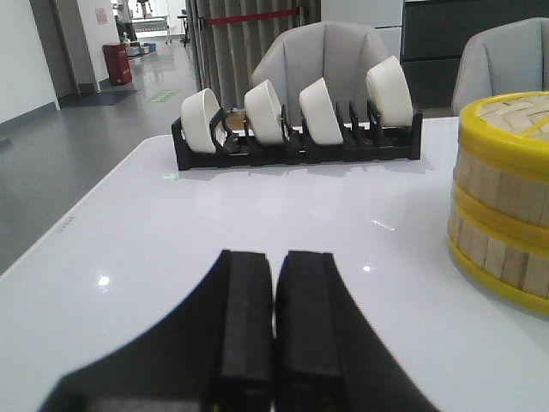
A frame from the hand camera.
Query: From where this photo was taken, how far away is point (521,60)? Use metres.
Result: 1.038 m
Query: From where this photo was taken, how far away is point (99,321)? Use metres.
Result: 0.383 m
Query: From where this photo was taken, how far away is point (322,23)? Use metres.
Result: 1.615 m
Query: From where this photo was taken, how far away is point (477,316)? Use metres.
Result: 0.358 m
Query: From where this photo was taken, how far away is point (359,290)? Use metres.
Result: 0.398 m
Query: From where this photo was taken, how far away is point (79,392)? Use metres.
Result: 0.063 m
